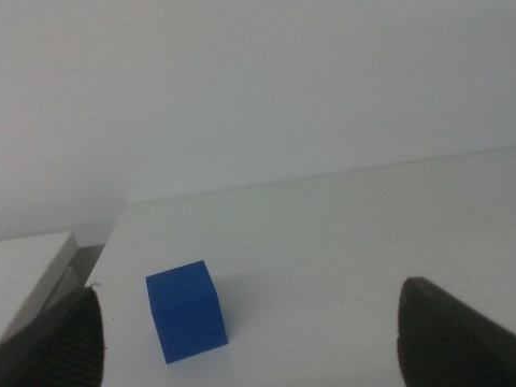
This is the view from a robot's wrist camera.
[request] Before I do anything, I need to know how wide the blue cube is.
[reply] around 4.9cm
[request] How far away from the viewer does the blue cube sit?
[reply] around 35.8cm
